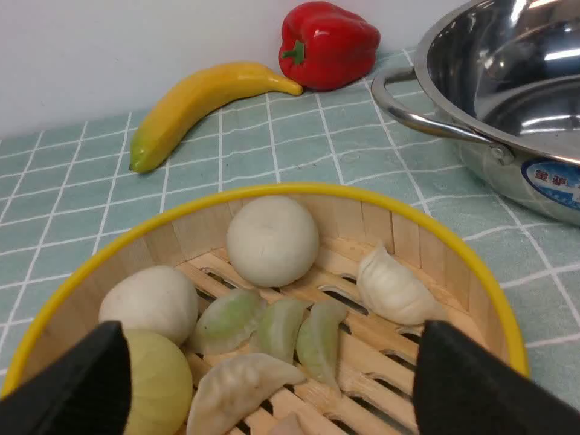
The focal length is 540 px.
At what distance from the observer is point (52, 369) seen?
89 millimetres

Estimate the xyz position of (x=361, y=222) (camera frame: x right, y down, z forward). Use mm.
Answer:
(39, 3, 299)

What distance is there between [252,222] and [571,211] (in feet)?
0.541

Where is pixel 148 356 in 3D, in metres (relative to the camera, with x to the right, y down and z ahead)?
(-0.058, 0.057, 0.220)

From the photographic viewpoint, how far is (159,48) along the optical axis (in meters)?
0.476

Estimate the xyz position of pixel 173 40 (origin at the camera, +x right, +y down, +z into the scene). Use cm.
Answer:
(-10.1, -15.4, 47.3)

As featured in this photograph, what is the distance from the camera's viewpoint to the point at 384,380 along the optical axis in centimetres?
24.4

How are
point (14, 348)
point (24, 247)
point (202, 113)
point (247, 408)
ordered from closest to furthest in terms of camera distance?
point (247, 408) → point (14, 348) → point (24, 247) → point (202, 113)

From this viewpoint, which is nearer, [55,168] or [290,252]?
[290,252]

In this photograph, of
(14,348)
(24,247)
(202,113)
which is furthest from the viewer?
(202,113)

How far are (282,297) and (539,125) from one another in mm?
230

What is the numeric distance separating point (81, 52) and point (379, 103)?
28.6 cm

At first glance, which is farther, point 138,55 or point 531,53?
point 138,55

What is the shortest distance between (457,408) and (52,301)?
21.2cm

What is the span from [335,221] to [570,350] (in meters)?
0.127

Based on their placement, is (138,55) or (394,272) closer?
(394,272)

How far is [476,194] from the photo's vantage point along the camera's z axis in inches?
13.33

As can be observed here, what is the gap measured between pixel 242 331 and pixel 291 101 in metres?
0.260

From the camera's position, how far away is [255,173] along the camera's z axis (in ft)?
1.307

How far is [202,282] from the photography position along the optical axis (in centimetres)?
29.4

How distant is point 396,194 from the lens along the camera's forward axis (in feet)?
1.154

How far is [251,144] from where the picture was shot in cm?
43.0

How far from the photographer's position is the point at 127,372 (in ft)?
0.371
